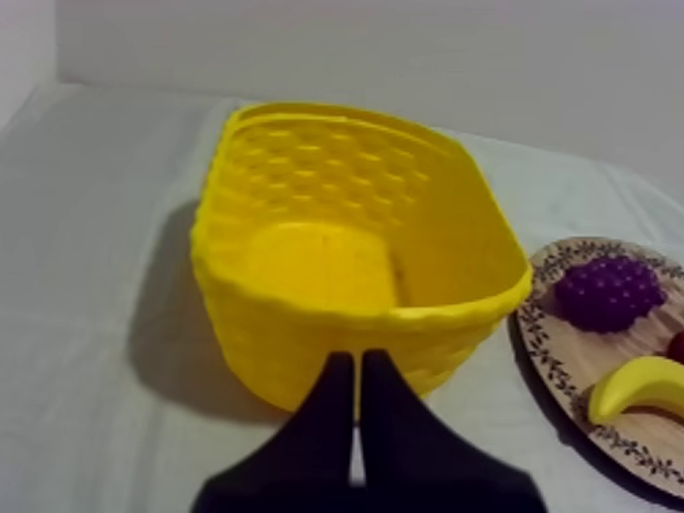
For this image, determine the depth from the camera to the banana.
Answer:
Somewhere near 0.351 m.
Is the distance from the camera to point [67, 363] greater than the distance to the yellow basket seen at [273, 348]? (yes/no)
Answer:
yes
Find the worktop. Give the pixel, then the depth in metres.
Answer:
[36, 341], 0.319 m
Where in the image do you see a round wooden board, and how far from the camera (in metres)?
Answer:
[567, 363], 0.391 m
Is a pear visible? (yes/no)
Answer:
no
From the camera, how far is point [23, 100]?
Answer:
It's roughly 0.558 m from the lens.
